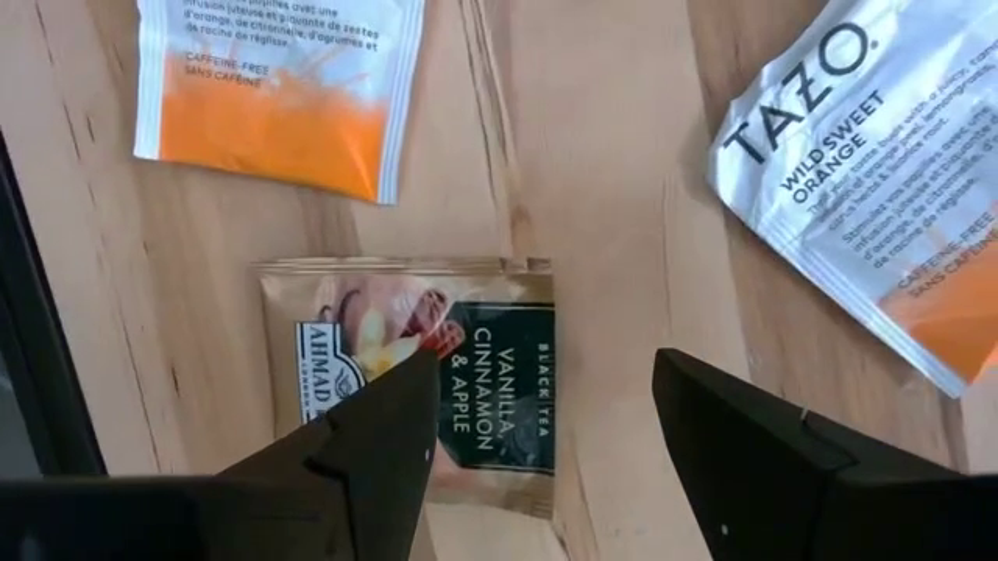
quick check: the tan sachet seen at (362, 309) left or right of the tool tip
[A] right
[B] left

[B]

From the camera, how far is the tan sachet seen at (362, 309)?
[A] 13.0 centimetres
[B] 22.5 centimetres
[C] 7.5 centimetres

[A]

